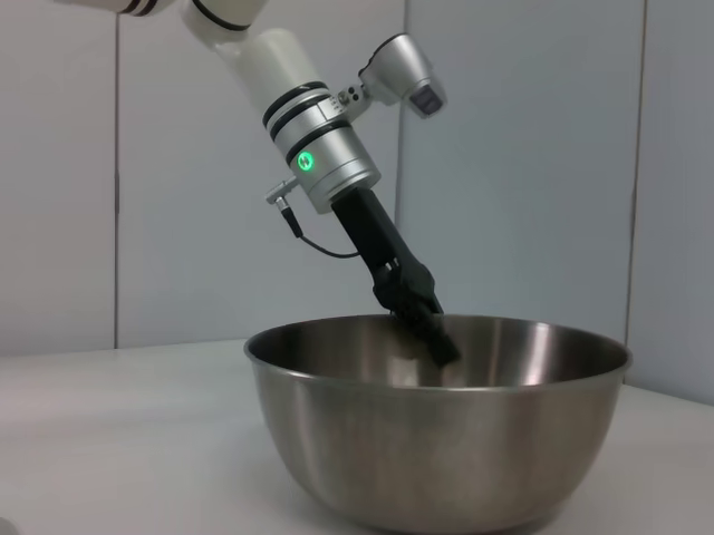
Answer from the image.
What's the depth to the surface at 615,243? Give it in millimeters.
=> It's about 736 millimeters away.
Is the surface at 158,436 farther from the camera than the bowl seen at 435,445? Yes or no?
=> yes
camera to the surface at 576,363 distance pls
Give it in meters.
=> Somewhere near 0.473 meters.
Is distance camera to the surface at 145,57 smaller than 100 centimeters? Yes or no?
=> yes
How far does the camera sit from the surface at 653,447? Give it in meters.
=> Maybe 0.542 meters.
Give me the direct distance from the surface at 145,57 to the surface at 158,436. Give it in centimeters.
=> About 48.0 centimeters apart.
